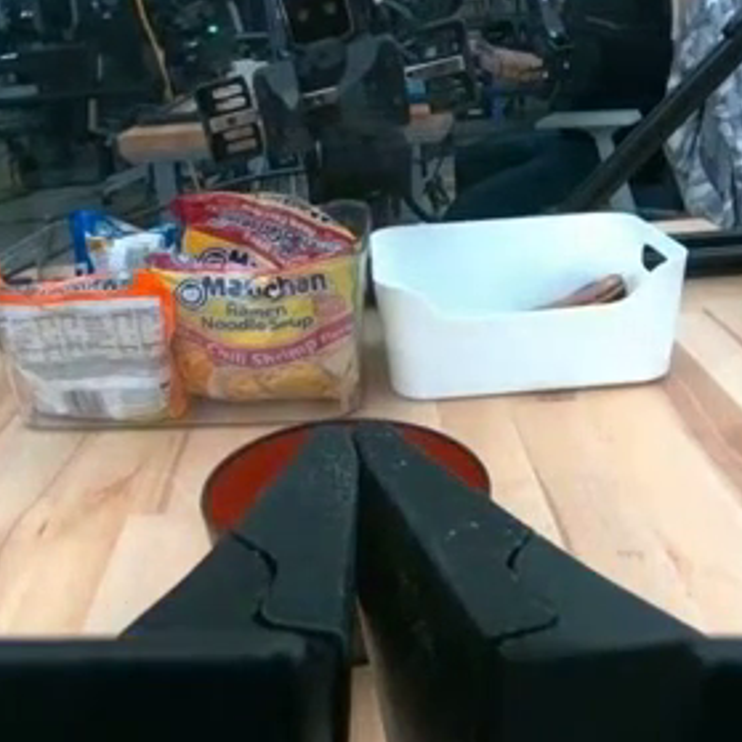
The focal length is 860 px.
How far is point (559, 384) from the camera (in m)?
0.571
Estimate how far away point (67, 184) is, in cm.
442.3
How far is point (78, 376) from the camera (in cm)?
57.2
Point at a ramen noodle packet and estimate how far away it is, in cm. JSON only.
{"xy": [83, 328], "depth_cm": 55.7}
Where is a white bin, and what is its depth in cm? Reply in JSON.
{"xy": [469, 277], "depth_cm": 72.4}
